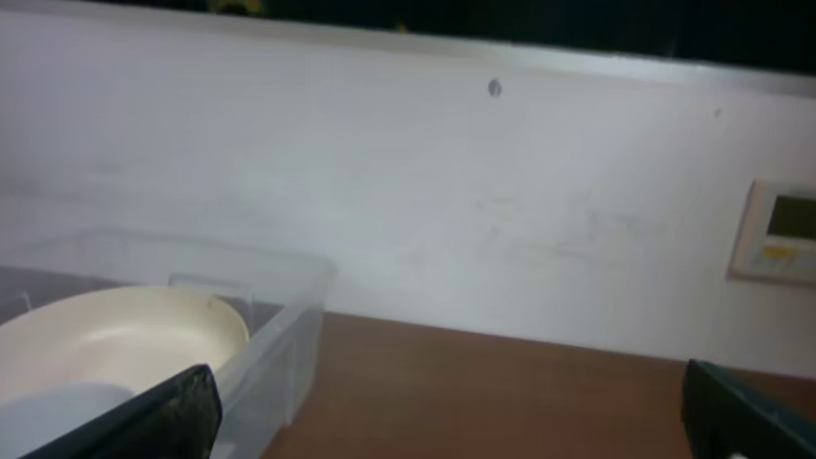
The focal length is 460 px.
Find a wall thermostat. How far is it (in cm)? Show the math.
Pixel: (796, 214)
Edges: (790, 279), (801, 186)
Size in the image = √((801 - 790)² + (279 - 186)²) = 94 px
Real size ≈ 11.9 cm
Distance = focal length × real size / size in the image = 460 × 11.9 / 94 = 58.2 cm
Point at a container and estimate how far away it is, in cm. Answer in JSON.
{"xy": [271, 284], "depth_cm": 47.7}
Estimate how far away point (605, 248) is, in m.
0.604
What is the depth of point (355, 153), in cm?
60.5
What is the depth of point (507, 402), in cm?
49.6
